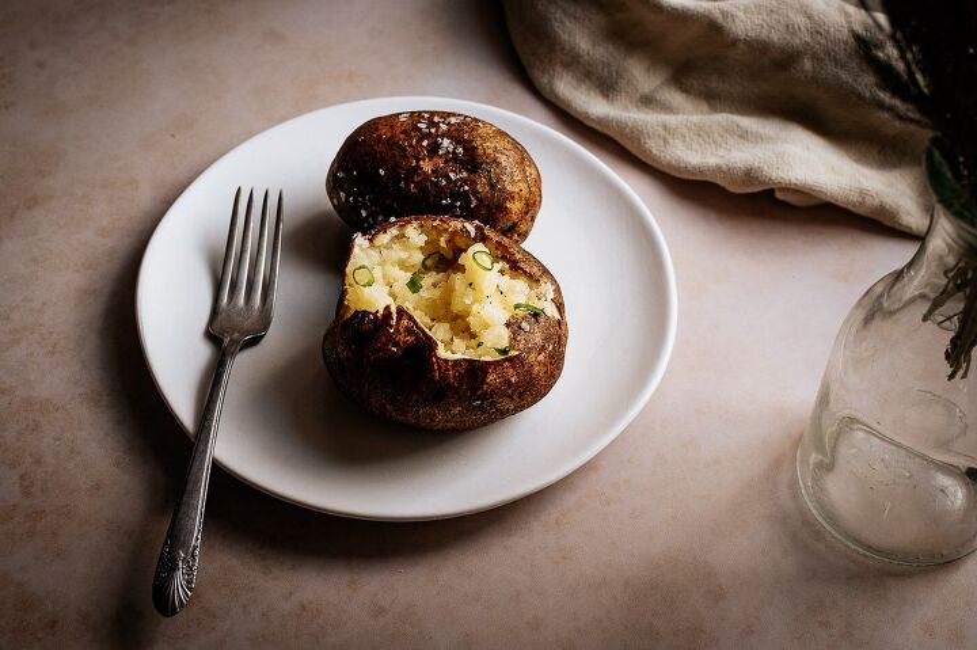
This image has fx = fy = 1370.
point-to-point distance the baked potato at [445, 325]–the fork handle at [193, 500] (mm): 117
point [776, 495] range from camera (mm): 554
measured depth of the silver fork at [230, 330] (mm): 564
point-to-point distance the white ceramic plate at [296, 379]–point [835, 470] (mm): 218
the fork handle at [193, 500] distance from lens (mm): 496
